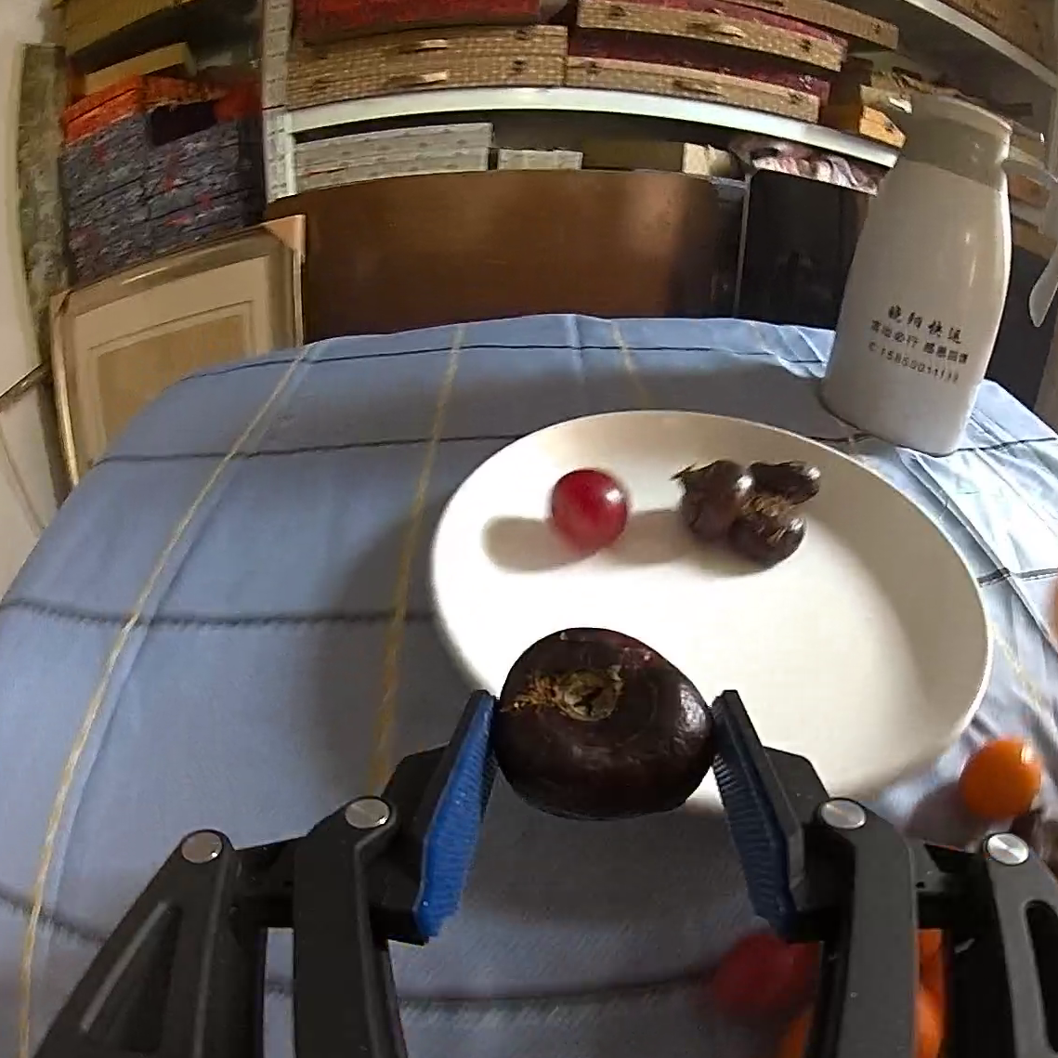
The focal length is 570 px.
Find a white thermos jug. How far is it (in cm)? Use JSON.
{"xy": [928, 279], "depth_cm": 33.7}
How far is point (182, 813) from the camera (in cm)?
16.2
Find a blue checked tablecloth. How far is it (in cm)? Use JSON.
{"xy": [222, 548], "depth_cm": 27.4}
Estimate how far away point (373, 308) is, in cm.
97.3
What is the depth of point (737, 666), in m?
0.24
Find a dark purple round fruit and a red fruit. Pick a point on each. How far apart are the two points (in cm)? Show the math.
Dark purple round fruit: at (603, 735), depth ≈ 10.8 cm
Red fruit: at (587, 508), depth ≈ 26.4 cm
Difference in the image plane ≈ 6.0 cm
Depth difference = 26.4 - 10.8 = 15.6 cm
Distance = √(difference in the image plane² + depth difference²) = √(6.0² + 15.6²) = 16.7 cm
